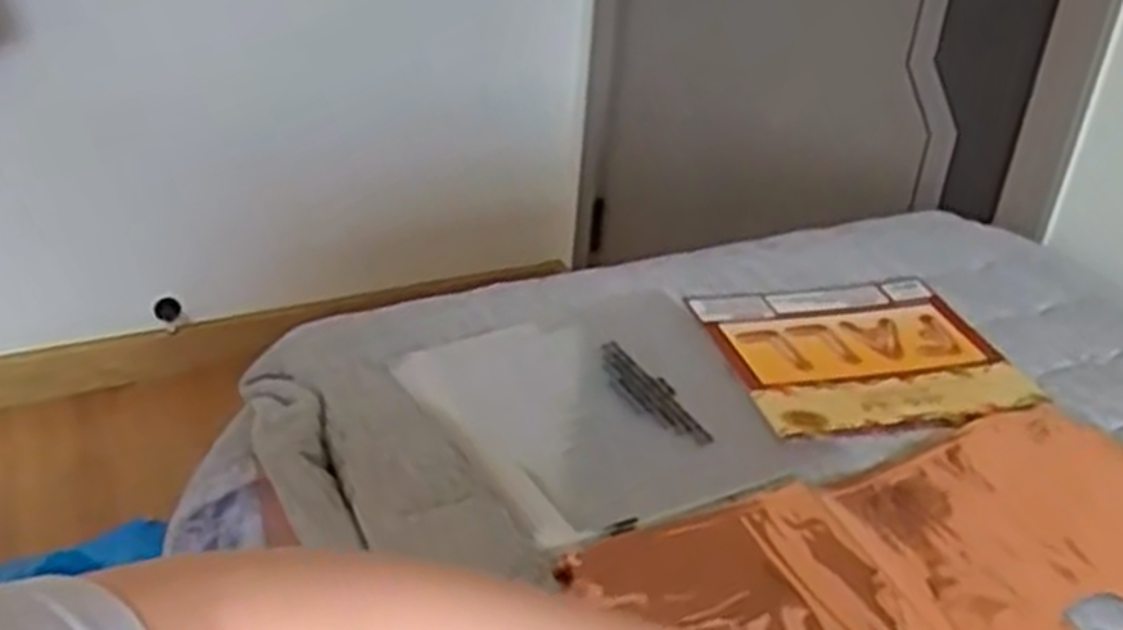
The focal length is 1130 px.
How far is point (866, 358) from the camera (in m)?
0.76
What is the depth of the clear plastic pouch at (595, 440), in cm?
68.8
